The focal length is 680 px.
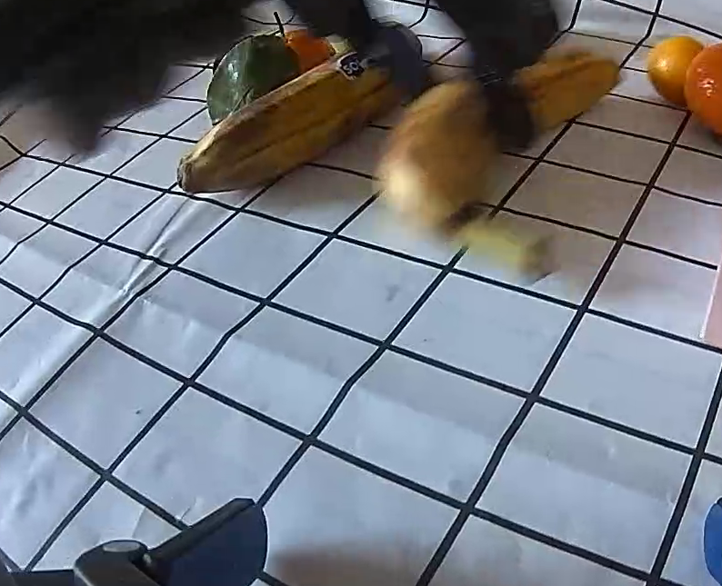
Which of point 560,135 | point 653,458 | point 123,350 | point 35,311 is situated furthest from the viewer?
point 560,135

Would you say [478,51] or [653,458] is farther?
[478,51]

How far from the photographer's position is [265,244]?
25.1cm

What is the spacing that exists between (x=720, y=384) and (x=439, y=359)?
81 millimetres

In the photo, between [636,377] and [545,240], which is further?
[545,240]

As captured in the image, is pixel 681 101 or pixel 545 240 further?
pixel 681 101

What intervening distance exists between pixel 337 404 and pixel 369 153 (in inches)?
5.40

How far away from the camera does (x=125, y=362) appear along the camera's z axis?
0.215 m

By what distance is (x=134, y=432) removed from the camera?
0.628ft

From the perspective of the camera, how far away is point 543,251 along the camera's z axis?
0.222 metres

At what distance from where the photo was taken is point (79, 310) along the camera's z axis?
0.792 feet

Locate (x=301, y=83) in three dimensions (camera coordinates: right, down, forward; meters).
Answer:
(-0.027, -0.088, 0.277)

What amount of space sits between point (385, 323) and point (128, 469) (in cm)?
8.9

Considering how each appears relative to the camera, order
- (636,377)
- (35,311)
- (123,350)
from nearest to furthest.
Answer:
(636,377) < (123,350) < (35,311)

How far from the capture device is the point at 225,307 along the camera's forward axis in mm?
227

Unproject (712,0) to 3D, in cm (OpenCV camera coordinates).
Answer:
(20.7, -18.7, 34.9)

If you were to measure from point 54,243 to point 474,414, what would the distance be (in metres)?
0.206

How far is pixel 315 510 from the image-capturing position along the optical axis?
0.532 feet

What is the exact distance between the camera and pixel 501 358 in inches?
7.49

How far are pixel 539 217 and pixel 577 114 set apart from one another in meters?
0.084

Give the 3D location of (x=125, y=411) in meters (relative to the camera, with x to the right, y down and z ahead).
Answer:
(-0.074, 0.035, 0.198)

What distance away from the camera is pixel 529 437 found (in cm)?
16.7
